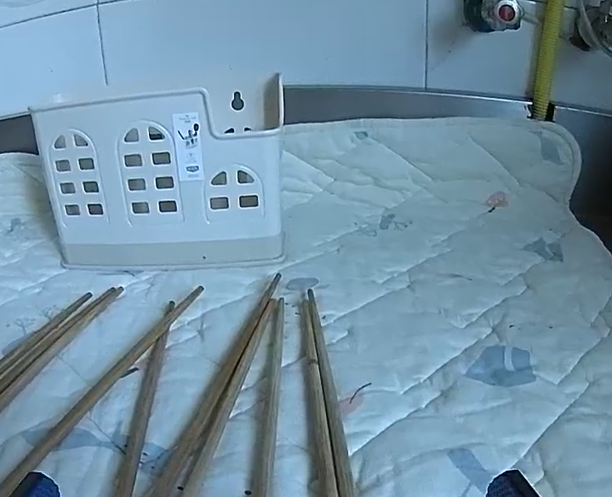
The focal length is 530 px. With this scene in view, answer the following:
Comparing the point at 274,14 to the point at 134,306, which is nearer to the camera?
the point at 134,306

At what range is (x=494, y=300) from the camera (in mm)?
359

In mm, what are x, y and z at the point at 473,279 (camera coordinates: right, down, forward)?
(128, 21, 386)

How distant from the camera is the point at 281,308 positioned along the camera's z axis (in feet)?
1.136

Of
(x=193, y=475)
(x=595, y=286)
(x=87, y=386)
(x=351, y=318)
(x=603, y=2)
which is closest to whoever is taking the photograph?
(x=193, y=475)

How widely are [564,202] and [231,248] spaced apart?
1.177 feet

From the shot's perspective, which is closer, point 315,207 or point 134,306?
point 134,306

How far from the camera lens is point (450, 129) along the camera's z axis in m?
0.494

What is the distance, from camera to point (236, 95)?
41.2 centimetres

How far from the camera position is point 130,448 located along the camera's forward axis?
236mm

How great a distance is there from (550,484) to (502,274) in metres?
0.205

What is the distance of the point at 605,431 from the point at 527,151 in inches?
12.90

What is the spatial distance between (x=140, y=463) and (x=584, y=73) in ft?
1.794

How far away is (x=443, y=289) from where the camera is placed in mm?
374

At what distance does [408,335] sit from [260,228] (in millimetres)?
145

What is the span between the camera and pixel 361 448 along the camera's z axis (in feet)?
0.794

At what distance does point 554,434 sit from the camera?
0.793 ft

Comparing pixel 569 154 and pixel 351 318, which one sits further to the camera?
pixel 569 154

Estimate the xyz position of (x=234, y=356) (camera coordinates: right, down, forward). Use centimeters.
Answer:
(-4.2, 6.3, 30.2)

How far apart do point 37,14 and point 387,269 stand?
1.483 feet

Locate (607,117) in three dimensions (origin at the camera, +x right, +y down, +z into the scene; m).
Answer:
(0.321, -0.151, 0.484)

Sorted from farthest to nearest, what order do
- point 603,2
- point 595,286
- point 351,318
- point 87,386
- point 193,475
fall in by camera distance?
1. point 603,2
2. point 595,286
3. point 351,318
4. point 87,386
5. point 193,475

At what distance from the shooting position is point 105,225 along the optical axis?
1.303ft
